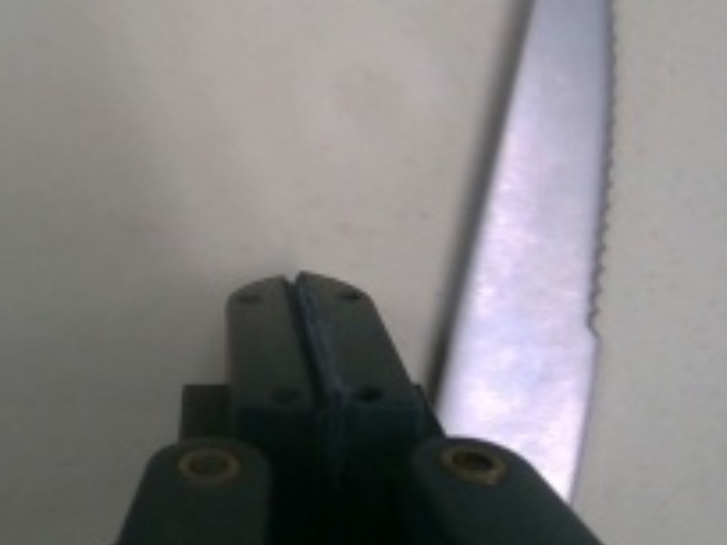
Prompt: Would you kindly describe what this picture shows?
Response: A dark gripper with its jaws together is seen above a plain pale surface, beside a silver knife blade with a partly serrated edge.

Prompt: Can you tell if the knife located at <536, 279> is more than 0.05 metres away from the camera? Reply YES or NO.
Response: YES

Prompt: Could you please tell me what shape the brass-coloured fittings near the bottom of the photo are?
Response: The brass-coloured fittings are ring-shaped.

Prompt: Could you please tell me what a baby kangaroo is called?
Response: A baby kangaroo is called a joey.

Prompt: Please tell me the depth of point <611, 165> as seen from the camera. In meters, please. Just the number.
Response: 0.122

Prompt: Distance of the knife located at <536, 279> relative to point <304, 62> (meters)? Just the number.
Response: 0.047

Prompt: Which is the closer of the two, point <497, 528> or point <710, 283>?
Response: point <497, 528>

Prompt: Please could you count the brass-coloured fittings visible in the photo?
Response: There are two brass-coloured fittings.

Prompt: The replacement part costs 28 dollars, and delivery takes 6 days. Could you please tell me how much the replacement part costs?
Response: 28 dollars

